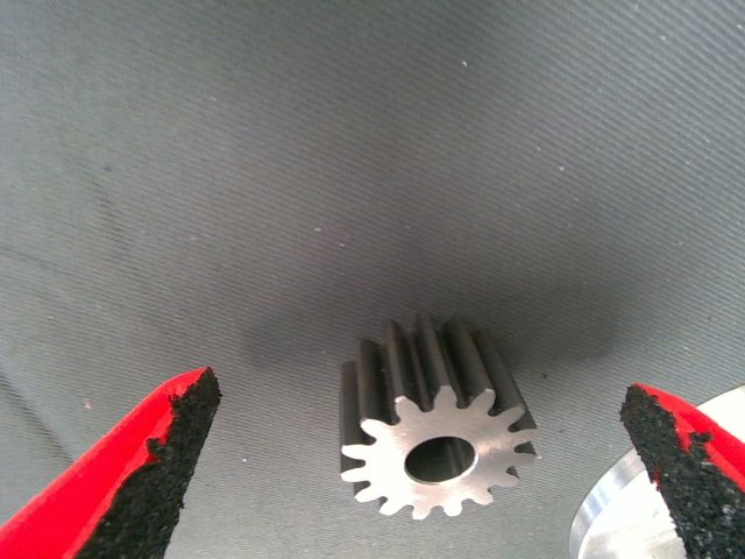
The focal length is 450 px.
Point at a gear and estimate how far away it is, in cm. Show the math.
Position in the image: (438, 425)
Opposite edges: (341, 416), (531, 416)
Size in pixels = 531 - 341 = 190 px
Actual size ≈ 3.7 cm
Depth = focal length * actual size / size in pixels = 450 * 3.7 / 190 = 8.8 cm
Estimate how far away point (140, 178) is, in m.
0.081
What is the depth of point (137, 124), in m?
0.077
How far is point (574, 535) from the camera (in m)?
0.156
